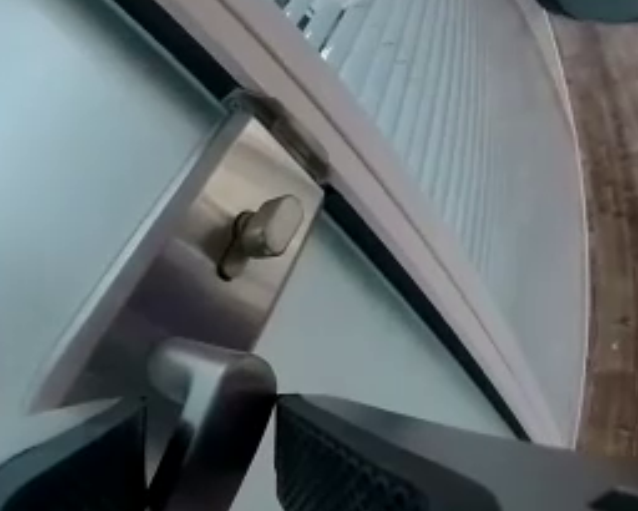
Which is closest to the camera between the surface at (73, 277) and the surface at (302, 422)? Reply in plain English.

The closer one is the surface at (302, 422).

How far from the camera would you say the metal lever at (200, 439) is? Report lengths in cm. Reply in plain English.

It's about 9.6 centimetres away.

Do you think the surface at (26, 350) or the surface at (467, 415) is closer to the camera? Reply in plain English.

The surface at (26, 350) is in front.

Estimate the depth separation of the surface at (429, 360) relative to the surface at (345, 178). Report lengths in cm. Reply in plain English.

About 11.2 centimetres further away.

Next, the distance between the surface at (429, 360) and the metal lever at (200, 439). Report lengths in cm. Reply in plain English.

Best guess: 27.0 centimetres.

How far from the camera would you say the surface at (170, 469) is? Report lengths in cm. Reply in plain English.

Around 9.1 centimetres.

